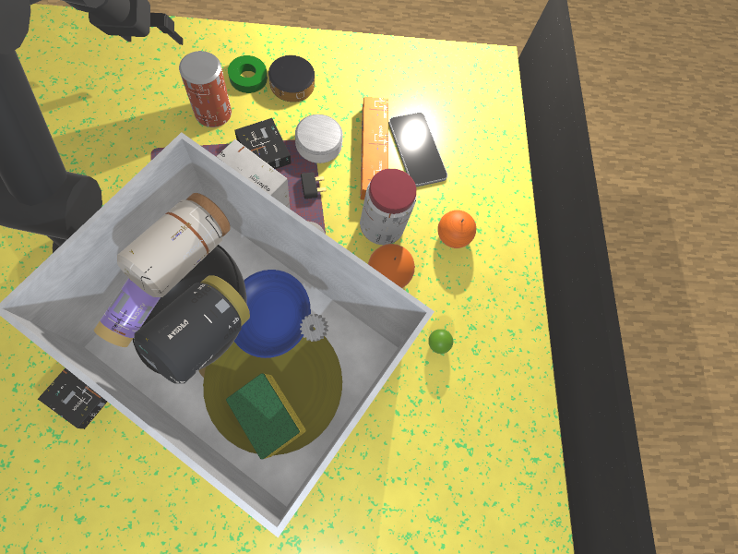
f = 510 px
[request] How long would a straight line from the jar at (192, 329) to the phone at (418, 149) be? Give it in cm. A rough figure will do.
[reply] Approx. 56 cm
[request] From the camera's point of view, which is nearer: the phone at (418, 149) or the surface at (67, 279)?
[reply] The surface at (67, 279)
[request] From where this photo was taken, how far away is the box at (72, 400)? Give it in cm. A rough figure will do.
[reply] Approx. 72 cm
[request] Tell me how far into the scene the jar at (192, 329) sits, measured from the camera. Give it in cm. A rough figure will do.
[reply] Approx. 56 cm
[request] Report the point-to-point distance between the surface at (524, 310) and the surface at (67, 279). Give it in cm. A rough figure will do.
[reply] Approx. 69 cm
